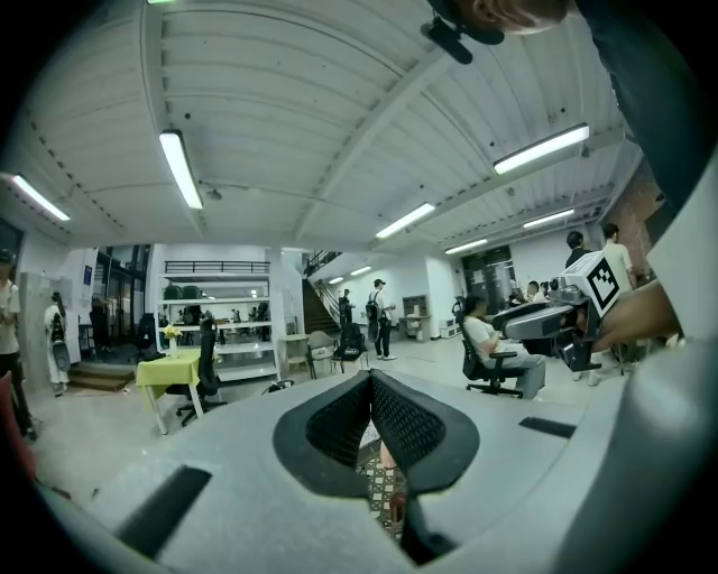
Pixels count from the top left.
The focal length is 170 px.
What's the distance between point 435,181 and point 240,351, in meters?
3.955 meters
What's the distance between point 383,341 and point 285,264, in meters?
4.157 meters
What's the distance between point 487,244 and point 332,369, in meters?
5.761 meters
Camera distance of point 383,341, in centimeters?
339.5 centimeters
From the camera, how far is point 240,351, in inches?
87.2 inches
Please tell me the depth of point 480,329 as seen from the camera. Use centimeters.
132.7 centimeters
